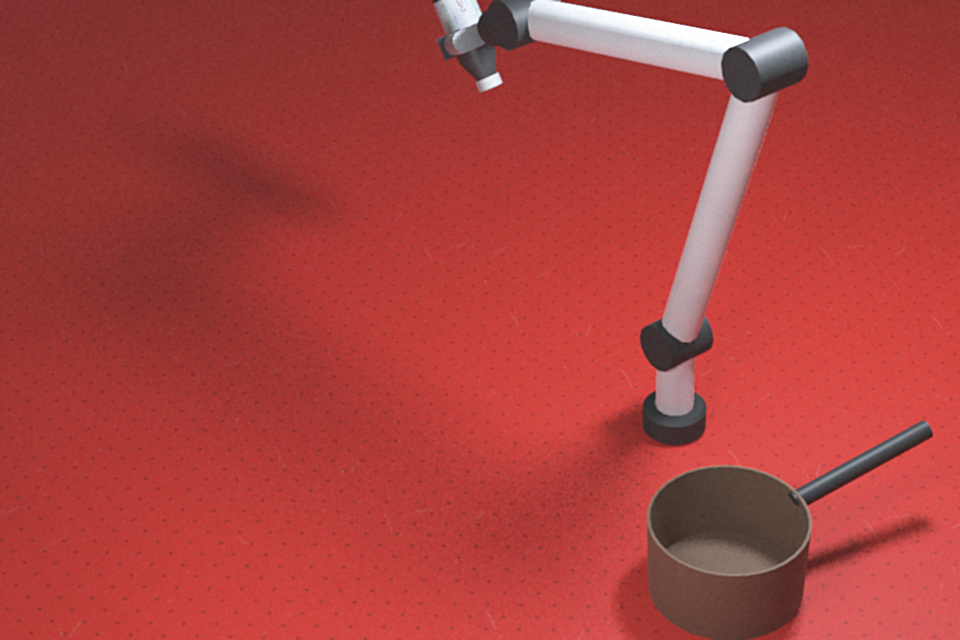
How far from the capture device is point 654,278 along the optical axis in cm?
243.9

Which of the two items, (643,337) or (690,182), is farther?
(690,182)

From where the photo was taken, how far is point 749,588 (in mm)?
1863

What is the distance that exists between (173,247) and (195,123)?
33.9cm

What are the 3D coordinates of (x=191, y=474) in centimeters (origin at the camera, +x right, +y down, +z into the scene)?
(-33.6, 18.0, 215.5)

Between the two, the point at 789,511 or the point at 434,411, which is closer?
the point at 789,511

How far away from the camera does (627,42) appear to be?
1.89 metres

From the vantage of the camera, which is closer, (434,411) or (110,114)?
(434,411)

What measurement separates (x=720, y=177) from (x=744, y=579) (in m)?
0.41

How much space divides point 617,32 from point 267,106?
106.4 centimetres

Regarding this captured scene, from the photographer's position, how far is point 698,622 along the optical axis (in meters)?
1.90

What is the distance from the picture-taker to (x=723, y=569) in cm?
198.8

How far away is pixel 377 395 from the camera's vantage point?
2261 millimetres

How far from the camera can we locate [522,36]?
1.99m

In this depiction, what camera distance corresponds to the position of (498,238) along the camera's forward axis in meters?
2.53

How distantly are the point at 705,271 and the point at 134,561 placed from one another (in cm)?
70.2

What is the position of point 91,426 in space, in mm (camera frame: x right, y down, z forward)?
(-469, 129, 2234)
